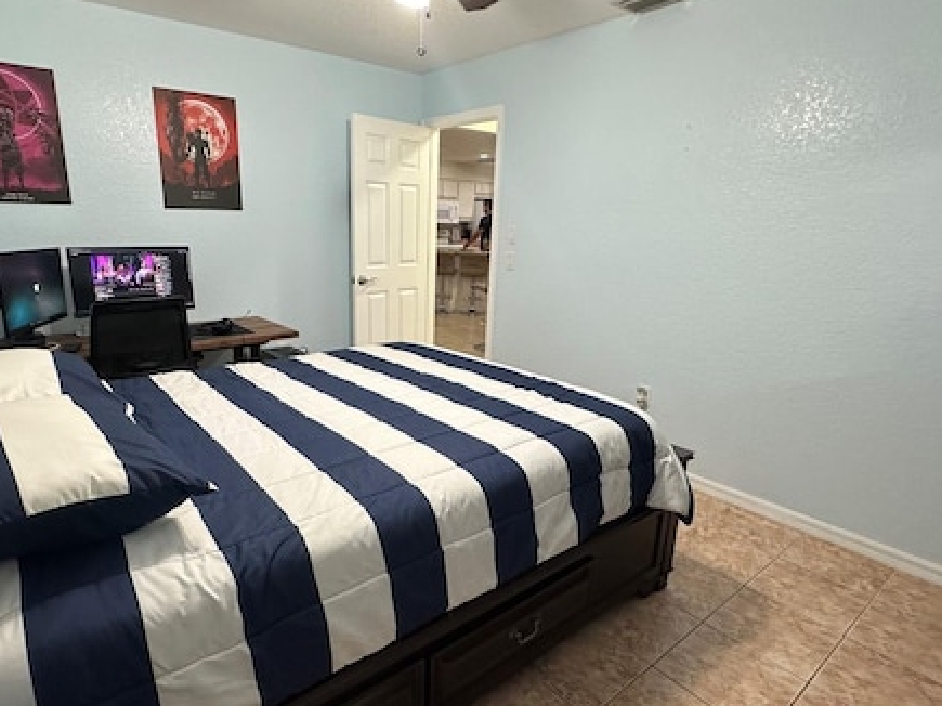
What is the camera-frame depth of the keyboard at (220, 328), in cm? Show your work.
Edge pixels: (191, 335), (250, 330)
Real size across the line of sight ≈ 36.5 cm
Apparent size = sqrt((250 - 191)^2 + (335 - 330)^2) = 59 px
Focal length ≈ 550 px
Distance = focal length * real size / apparent size = 550 * 36.5 / 59 = 340.3 cm
